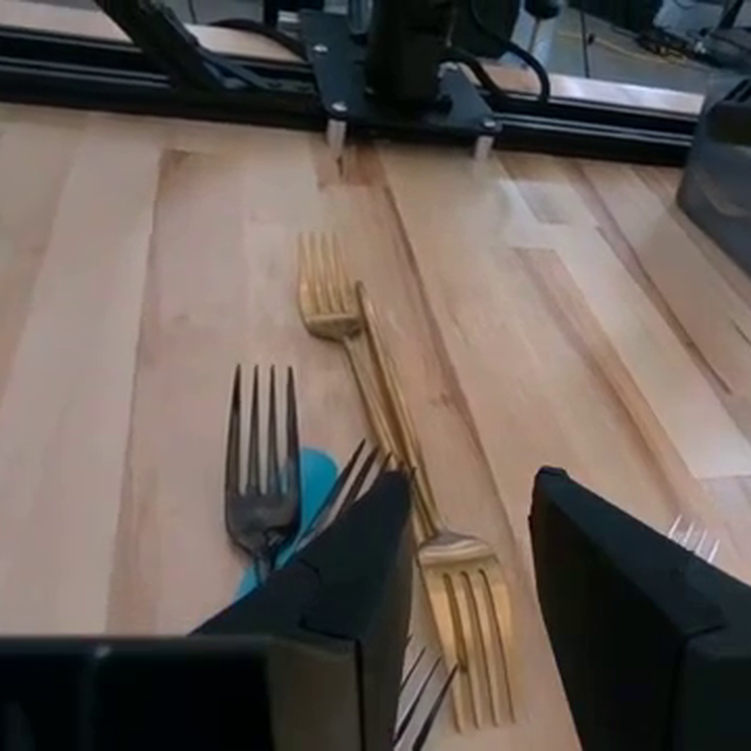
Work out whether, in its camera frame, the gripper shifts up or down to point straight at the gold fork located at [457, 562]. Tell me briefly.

Down.

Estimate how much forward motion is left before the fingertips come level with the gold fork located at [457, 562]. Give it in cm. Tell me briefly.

Approximately 9 cm.

